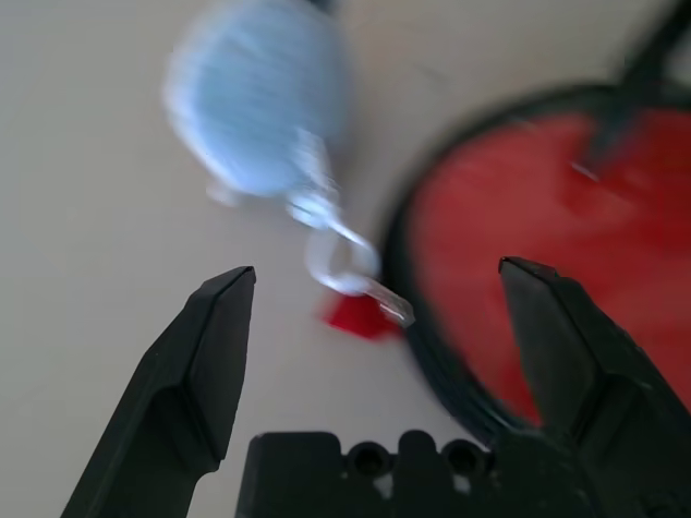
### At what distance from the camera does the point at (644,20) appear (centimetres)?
25.7 cm

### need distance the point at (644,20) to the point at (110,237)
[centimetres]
33.2 cm

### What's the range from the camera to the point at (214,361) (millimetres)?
89 mm

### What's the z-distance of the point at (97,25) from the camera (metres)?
0.339 m

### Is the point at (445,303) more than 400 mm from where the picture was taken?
nope

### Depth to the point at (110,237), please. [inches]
8.8 in

